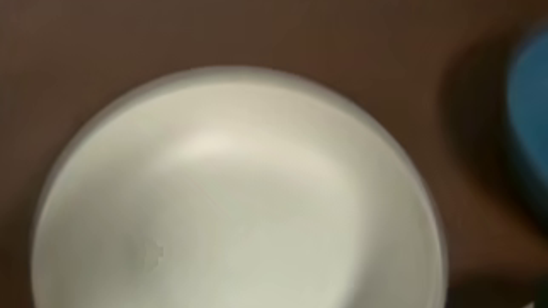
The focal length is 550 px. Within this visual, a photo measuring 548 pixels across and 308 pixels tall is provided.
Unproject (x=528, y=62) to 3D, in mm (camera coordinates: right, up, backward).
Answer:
(173, 63, -382)

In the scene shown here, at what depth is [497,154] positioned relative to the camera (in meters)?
0.386

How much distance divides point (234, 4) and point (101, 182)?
0.208 meters

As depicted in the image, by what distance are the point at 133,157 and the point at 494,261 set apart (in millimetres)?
222

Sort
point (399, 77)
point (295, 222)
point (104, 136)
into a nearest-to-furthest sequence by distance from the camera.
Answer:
point (104, 136) < point (295, 222) < point (399, 77)

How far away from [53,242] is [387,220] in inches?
7.03

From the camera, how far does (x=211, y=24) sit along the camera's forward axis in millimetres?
434

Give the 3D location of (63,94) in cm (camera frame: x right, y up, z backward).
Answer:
(-14.8, 4.2, -37.9)

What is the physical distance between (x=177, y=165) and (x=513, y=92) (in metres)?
0.212

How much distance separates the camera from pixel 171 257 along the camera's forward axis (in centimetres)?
31.9

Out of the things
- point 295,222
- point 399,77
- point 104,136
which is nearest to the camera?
point 104,136

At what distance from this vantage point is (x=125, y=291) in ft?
1.004

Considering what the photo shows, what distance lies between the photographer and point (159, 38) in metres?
0.420

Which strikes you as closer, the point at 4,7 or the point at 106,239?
the point at 106,239

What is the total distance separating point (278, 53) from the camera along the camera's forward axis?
1.383 ft

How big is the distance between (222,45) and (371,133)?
0.508 feet

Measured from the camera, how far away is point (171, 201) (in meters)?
0.336

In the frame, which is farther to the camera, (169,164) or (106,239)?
(169,164)

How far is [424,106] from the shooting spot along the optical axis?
0.404m

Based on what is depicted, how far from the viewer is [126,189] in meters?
0.326

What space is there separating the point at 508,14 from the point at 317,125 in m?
0.241

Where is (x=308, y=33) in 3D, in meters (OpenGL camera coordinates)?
(0.027, 0.097, -0.437)
